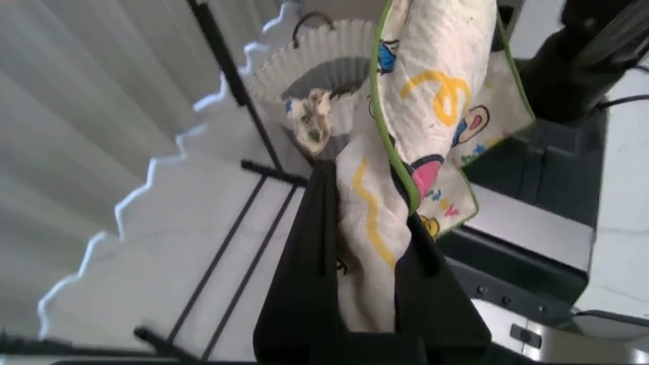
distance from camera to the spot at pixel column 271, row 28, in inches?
71.5 in
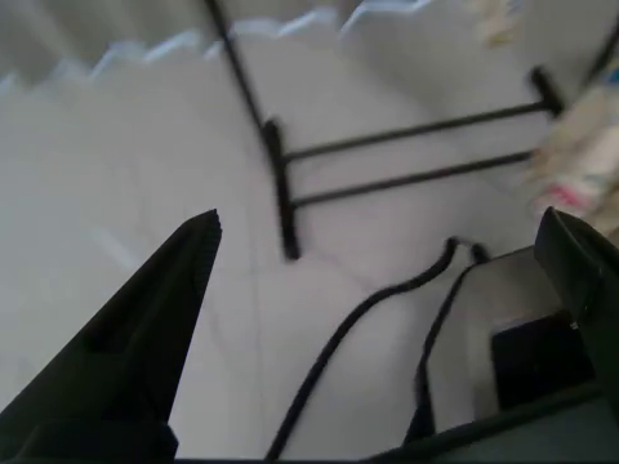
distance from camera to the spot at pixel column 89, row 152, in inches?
45.9 in
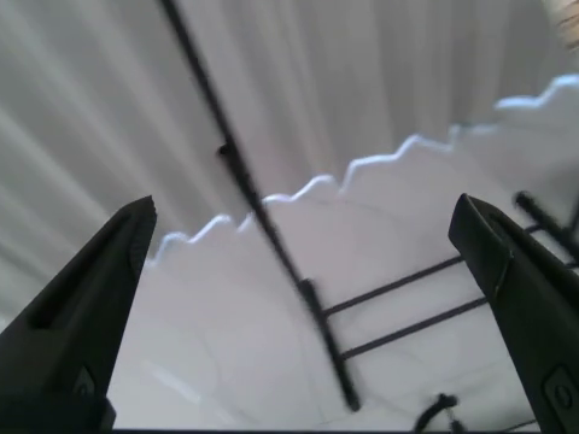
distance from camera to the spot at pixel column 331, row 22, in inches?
42.9 in
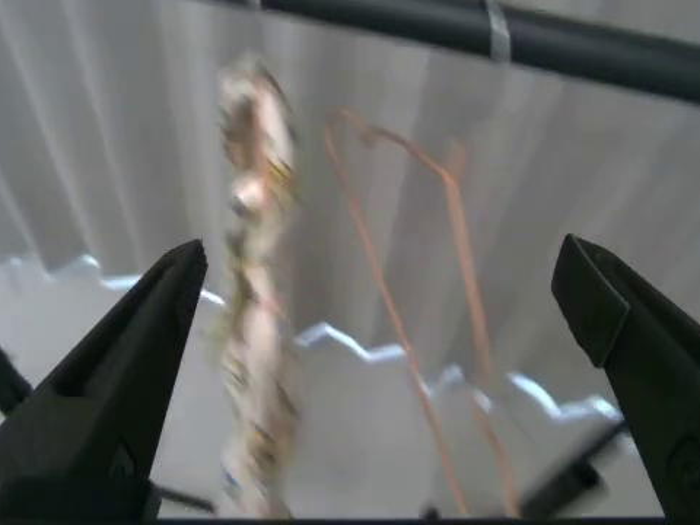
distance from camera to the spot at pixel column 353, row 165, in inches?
37.6 in
